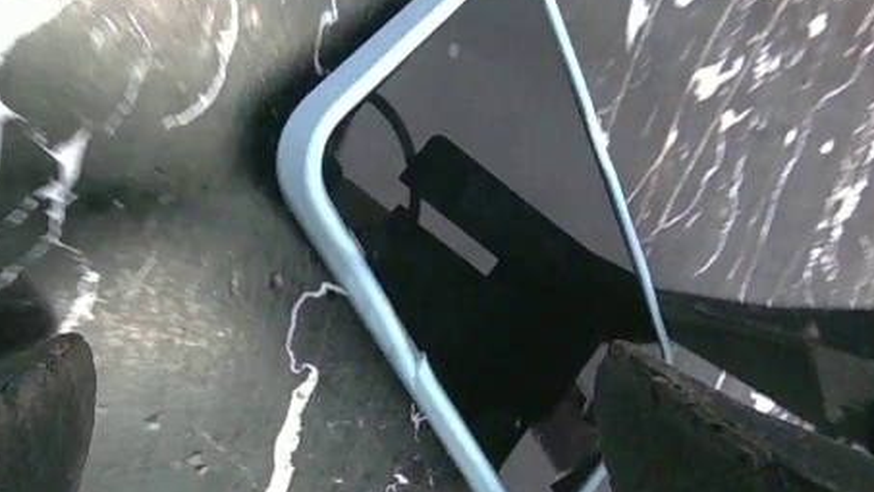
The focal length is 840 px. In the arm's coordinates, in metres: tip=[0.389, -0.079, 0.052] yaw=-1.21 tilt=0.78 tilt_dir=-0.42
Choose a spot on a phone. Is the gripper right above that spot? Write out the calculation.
Phone: pixel (446, 172)
Where the gripper would land: (247, 294)
Gap right in the image ≈ 0.041 m
Gap up in the image ≈ 0.024 m
Image right, in the arm's axes = (cos(yaw), sin(yaw)) = (cos(-1.21), sin(-1.21)) = (0.353, -0.936)
Image up, in the arm's axes = (-sin(yaw), cos(yaw)) = (0.936, 0.353)
Move = gap right * image right + gap up * image up = 0.041 * (0.353, -0.936) + 0.024 * (0.936, 0.353) = (0.037, -0.030) m
New position = tip + move = (0.389, -0.079) + (0.037, -0.030) = (0.426, -0.109) m
Length of the move = sqrt(0.037^2 + (-0.030)^2) = 0.048 m
Lined up (within 0.02 m)? 0.048 >= 0.02, so no
